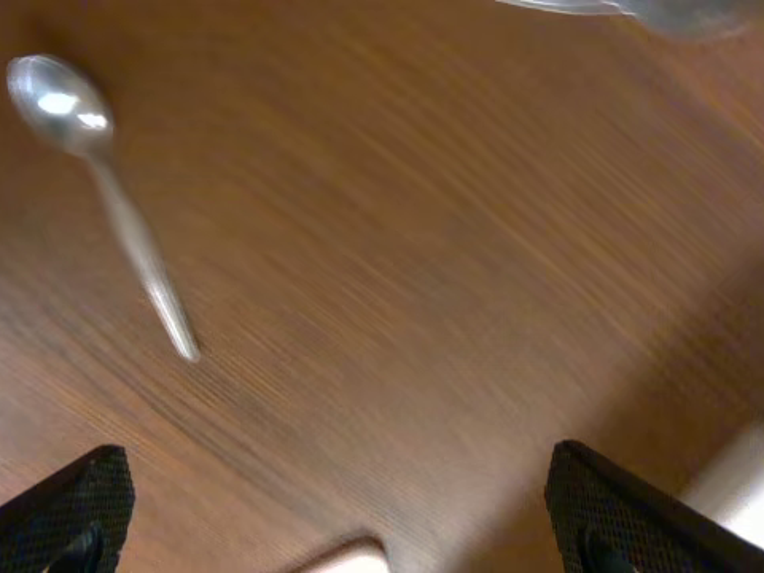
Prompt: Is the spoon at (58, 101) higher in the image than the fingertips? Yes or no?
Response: yes

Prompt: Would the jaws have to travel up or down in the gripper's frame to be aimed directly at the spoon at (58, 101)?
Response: up

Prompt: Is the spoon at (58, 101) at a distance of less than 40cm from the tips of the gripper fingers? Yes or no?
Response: yes

